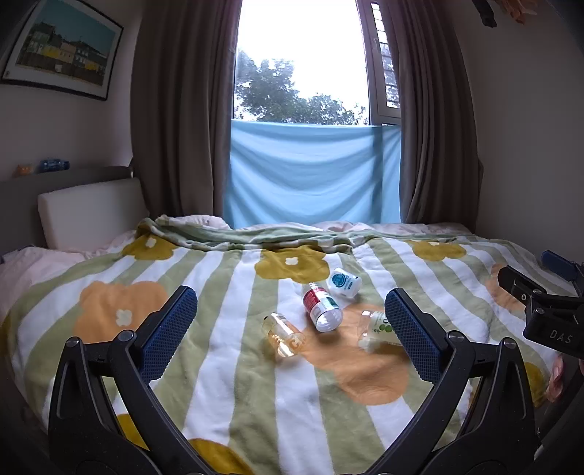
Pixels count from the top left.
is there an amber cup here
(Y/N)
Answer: Y.
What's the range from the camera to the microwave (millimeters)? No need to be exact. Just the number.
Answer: No microwave visible.
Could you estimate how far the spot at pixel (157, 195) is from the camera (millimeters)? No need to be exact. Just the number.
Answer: 1044
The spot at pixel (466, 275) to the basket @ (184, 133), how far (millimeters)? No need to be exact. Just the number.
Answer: Not visible.
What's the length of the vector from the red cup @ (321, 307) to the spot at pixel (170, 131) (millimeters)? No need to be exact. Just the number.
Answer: 1071
